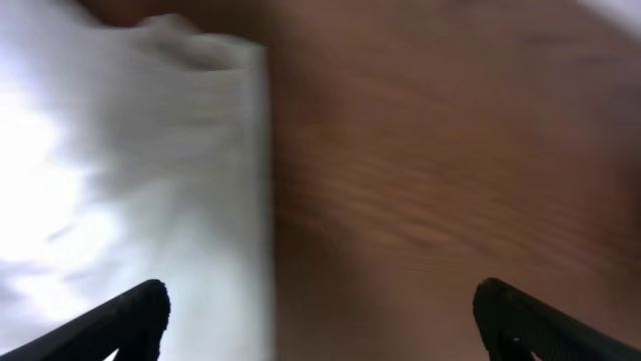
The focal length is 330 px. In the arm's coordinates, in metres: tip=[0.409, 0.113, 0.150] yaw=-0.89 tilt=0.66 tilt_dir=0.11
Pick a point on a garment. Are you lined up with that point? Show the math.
Garment: at (134, 196)
Spot straight below the gripper: (243, 245)
Gap right in the picture ~ -0.065 m
Gap up in the picture ~ 0.032 m
Picture right, in the arm's axes = (cos(yaw), sin(yaw)) = (cos(-0.89), sin(-0.89)) = (0.629, -0.777)
Picture up, in the arm's axes = (-sin(yaw), cos(yaw)) = (0.777, 0.629)
Move = gap right * picture right + gap up * picture up = -0.065 * (0.629, -0.777) + 0.032 * (0.777, 0.629) = (-0.016, 0.071) m
New position = tip + move = (0.409, 0.113) + (-0.016, 0.071) = (0.393, 0.184) m
Length of the move = sqrt((-0.016)**2 + 0.071**2) = 0.073 m
Lined up (within 0.02 m)? 0.073 >= 0.02, so no
